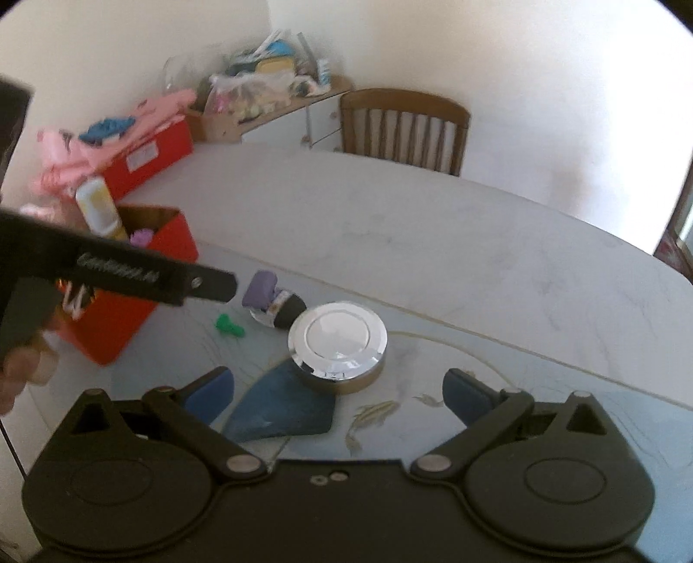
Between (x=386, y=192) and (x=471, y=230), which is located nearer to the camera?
(x=471, y=230)

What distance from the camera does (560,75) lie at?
0.636 meters

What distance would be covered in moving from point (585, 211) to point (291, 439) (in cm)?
120.8

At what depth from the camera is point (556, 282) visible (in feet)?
0.996

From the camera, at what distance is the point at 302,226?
15.45 inches

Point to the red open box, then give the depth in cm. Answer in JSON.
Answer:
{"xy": [130, 321], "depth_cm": 27.4}

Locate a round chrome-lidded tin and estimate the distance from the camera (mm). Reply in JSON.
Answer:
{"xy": [338, 342], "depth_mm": 240}

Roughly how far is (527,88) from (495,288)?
2.923 ft

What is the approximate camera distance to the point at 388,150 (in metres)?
1.073

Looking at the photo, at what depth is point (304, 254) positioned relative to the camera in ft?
1.161

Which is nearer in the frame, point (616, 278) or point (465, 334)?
point (465, 334)

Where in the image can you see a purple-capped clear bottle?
(271, 299)

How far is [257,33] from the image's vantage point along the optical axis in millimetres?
886

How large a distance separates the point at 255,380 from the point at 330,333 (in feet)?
0.236

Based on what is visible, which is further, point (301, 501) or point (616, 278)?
point (616, 278)

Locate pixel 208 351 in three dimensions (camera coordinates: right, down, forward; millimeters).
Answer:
(-116, 49, 267)

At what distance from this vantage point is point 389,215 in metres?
0.400

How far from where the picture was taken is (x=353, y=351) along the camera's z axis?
235 millimetres

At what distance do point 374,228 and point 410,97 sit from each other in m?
0.788

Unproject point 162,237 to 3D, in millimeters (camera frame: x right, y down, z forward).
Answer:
(-184, -60, 297)
